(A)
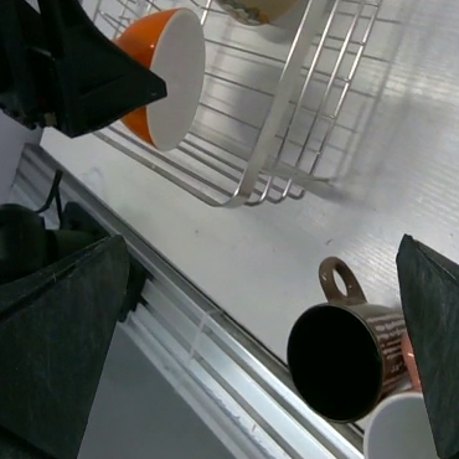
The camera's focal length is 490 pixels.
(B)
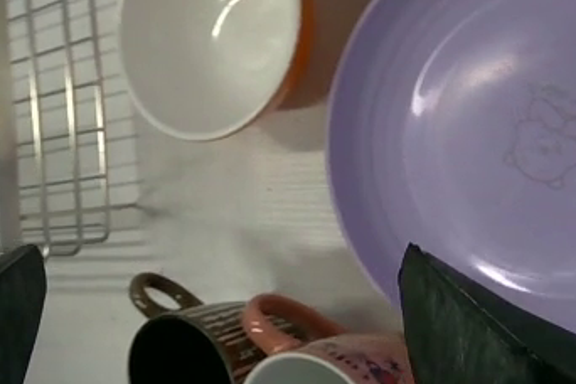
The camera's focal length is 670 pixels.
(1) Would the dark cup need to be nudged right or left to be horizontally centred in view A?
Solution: Left.
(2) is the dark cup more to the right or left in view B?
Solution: Left.
